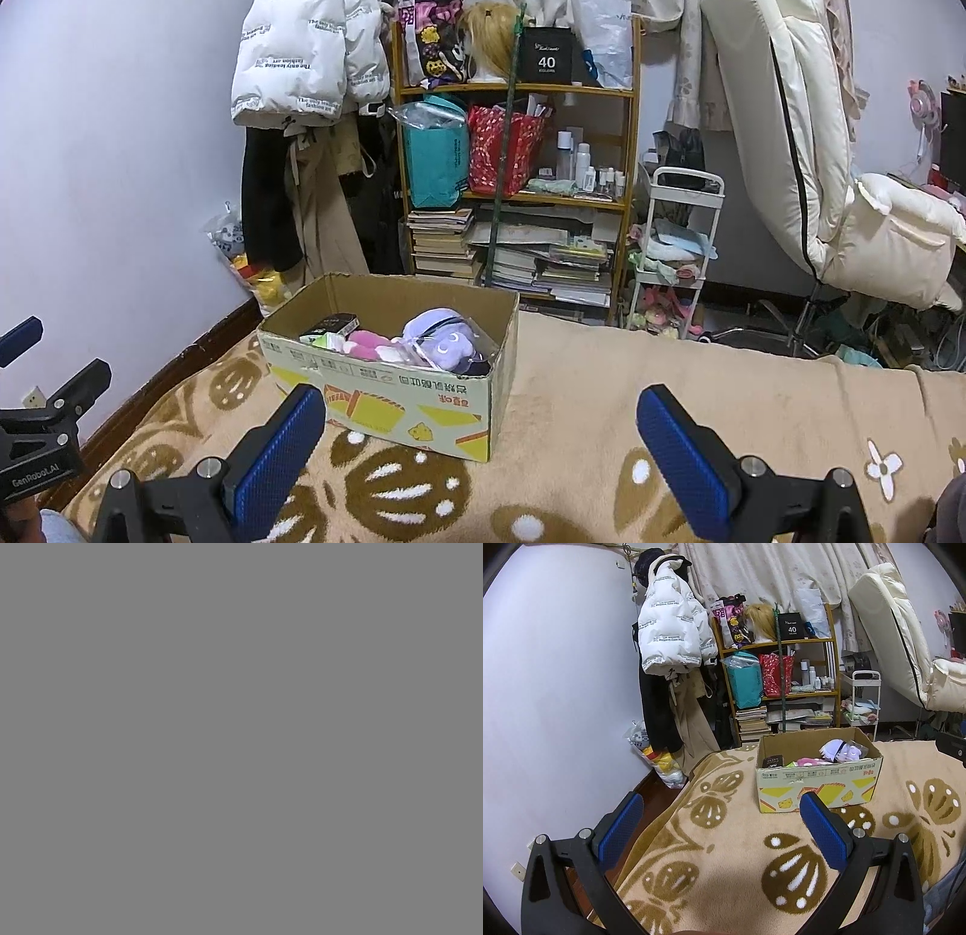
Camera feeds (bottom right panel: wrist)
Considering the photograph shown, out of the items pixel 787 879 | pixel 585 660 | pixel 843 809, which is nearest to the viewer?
pixel 787 879

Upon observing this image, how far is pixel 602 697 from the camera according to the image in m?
0.898

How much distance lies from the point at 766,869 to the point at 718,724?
3.472 ft

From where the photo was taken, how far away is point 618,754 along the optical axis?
3.305ft

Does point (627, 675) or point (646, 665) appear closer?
point (646, 665)

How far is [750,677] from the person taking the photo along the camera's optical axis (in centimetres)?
98.7

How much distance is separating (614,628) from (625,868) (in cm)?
129.0

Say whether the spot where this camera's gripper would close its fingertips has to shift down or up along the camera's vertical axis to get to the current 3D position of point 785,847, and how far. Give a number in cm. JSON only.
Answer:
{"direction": "down", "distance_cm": 15.1}

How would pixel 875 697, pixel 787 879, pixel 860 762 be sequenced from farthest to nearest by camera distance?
pixel 875 697
pixel 860 762
pixel 787 879

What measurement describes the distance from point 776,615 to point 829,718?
70.9 cm

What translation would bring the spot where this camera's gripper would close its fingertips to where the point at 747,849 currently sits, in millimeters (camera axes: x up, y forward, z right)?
(-161, 158, 45)

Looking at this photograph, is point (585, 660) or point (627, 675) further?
point (627, 675)

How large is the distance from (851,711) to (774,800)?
34.89 inches

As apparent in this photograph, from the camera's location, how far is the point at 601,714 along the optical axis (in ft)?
2.935

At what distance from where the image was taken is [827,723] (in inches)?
41.77

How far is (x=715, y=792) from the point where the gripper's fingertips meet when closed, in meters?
0.339

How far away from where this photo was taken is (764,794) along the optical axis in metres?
0.323

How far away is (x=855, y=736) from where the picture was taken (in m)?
0.361

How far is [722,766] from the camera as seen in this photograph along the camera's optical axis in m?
0.564

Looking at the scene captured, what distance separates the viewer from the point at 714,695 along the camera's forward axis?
1.219 meters

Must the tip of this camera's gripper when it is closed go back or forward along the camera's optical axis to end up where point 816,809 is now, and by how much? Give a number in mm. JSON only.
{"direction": "back", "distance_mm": 46}

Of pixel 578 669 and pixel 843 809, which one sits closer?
pixel 843 809

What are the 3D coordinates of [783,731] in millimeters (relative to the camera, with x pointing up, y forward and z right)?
(44, 1006, 345)

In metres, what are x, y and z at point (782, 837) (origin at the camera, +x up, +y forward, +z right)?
(-0.176, 0.289, 0.108)

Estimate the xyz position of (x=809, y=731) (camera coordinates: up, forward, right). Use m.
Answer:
(0.019, 0.394, 0.201)

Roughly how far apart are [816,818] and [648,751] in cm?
108.3

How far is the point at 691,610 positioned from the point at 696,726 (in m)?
0.680
